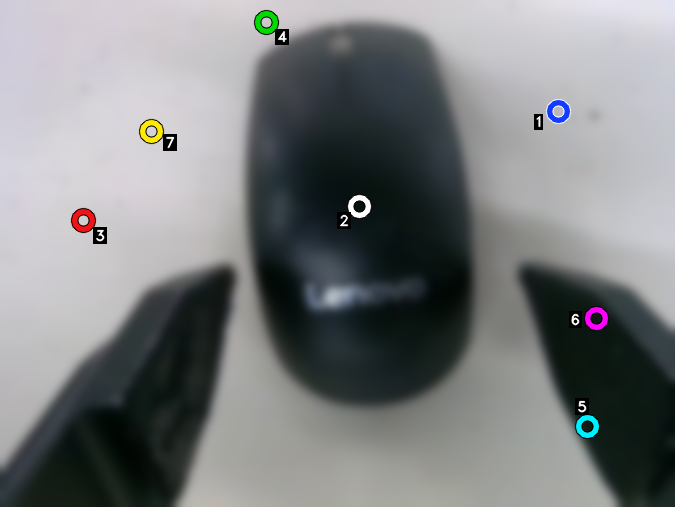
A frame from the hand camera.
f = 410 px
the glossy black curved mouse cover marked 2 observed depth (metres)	0.095
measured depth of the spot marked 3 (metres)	0.125
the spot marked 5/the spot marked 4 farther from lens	spot marked 4
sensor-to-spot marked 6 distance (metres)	0.070
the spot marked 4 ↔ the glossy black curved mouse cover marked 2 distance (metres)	0.087
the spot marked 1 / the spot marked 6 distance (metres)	0.075
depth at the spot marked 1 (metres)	0.121
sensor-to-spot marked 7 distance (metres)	0.133
